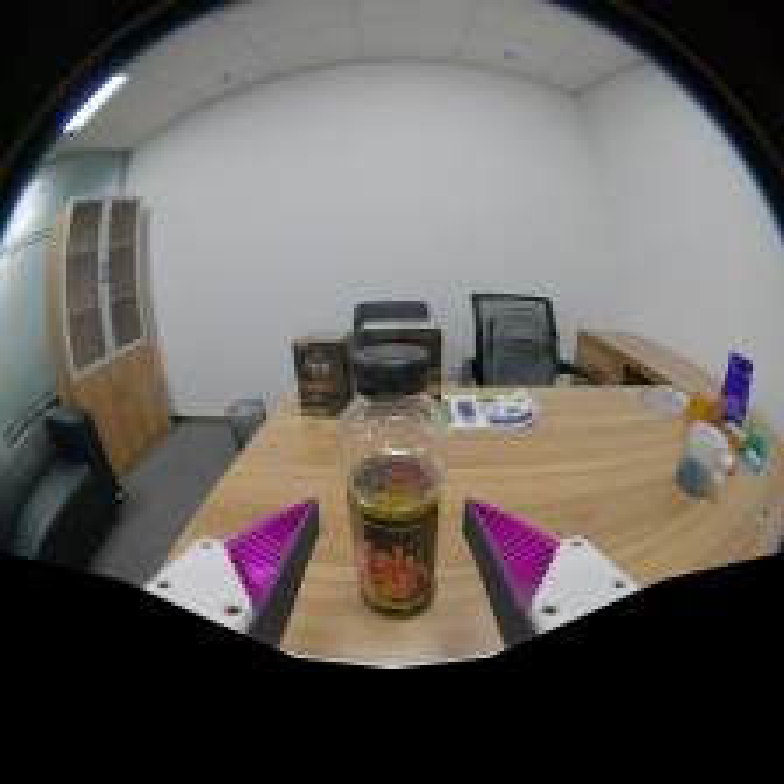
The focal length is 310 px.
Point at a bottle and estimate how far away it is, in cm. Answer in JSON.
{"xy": [393, 435], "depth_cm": 15.8}
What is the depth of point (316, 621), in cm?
21.1
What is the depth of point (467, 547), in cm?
29.2
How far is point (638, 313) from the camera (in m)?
1.29
